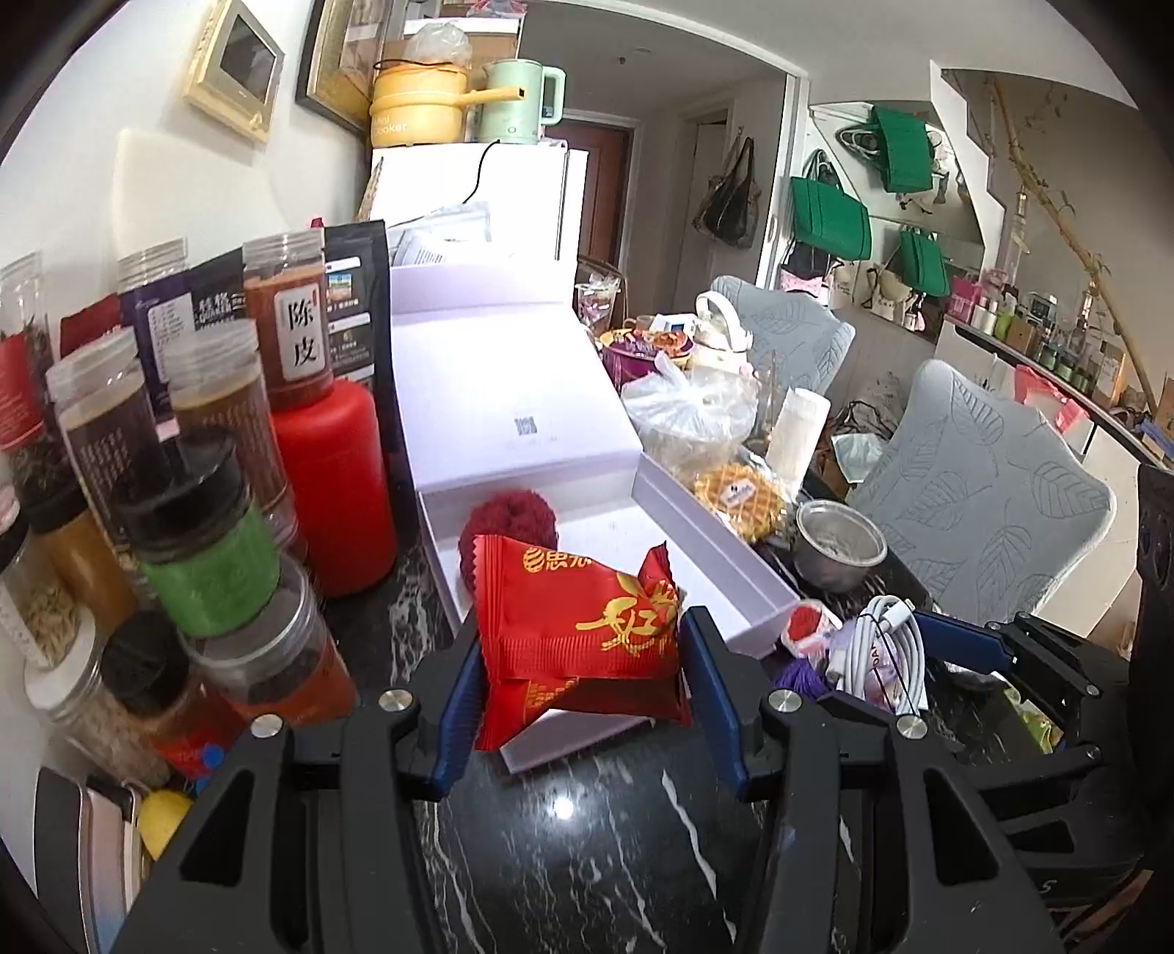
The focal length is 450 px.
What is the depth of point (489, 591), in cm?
10.0
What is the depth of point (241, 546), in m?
0.15
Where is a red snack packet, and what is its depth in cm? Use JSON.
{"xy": [577, 634], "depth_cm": 9.5}
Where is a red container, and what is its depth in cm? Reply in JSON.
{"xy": [328, 442], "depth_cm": 25.5}
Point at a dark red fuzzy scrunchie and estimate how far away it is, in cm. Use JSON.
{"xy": [519, 514], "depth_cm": 35.6}
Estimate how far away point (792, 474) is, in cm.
49.1
